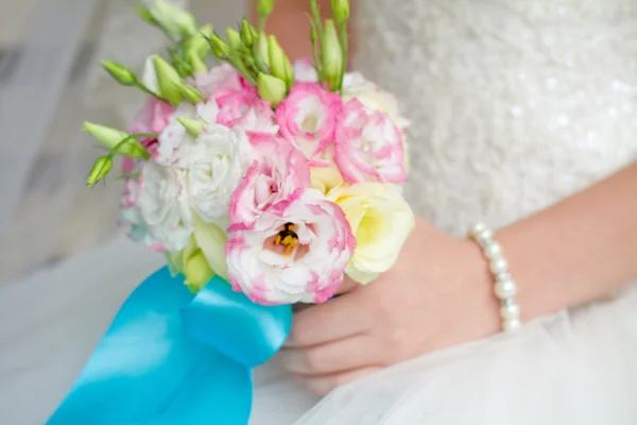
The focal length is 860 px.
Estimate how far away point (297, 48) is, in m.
0.72
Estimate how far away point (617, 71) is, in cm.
62.8
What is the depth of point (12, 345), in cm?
63.0
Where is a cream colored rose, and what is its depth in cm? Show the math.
Position in the image: (374, 226)
Edges: (371, 183), (377, 276)
Size in pixels = √((377 − 371)² + (276 − 183)²) = 93 px
True size ≈ 5.0 cm
Depth = focal length × true size ÷ size in pixels = 860 × 5.0 ÷ 93 = 46.2 cm
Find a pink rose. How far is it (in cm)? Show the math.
Position in the image: (291, 251)
Edges: (230, 281), (348, 223)
Size in pixels = √((348 − 230)² + (281 − 223)²) = 131 px
True size ≈ 6.6 cm
Depth = focal length × true size ÷ size in pixels = 860 × 6.6 ÷ 131 = 43.3 cm
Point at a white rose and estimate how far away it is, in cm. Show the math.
Position in the image: (217, 170)
Edges: (206, 222), (226, 126)
Size in pixels = √((226 − 206)² + (222 − 126)²) = 98 px
True size ≈ 5.1 cm
Depth = focal length × true size ÷ size in pixels = 860 × 5.1 ÷ 98 = 44.8 cm
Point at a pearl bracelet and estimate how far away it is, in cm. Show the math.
Position in the image: (499, 276)
Edges: (481, 223), (517, 329)
Size in pixels = √((517 − 481)² + (329 − 223)²) = 112 px
True size ≈ 7.1 cm
Depth = focal length × true size ÷ size in pixels = 860 × 7.1 ÷ 112 = 54.5 cm
